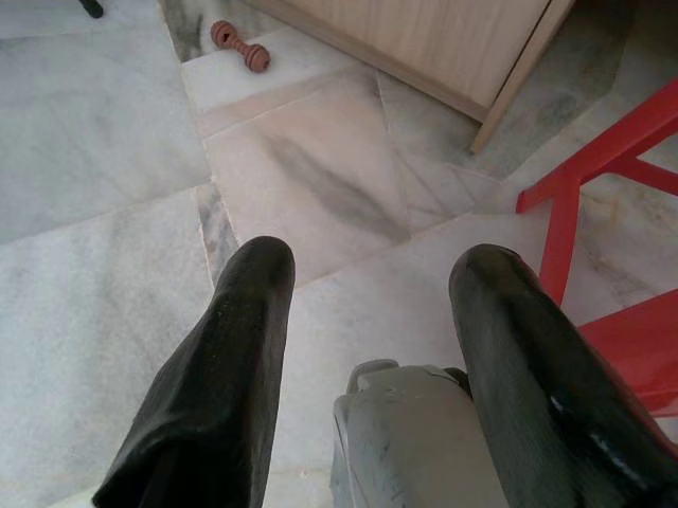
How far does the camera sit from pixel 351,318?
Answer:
approx. 56.5 centimeters
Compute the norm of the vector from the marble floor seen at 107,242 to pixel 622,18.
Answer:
approx. 101.3 centimeters
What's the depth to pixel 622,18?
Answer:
approx. 84.3 centimeters
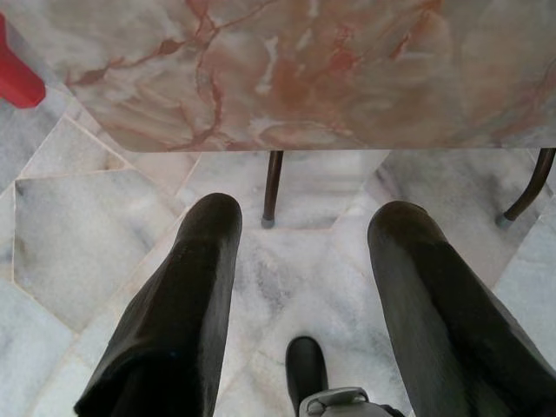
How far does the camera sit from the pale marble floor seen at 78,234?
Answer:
approx. 71.4 centimeters
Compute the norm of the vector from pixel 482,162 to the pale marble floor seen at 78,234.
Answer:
approx. 84.9 centimeters
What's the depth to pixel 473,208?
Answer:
approx. 71.9 centimeters
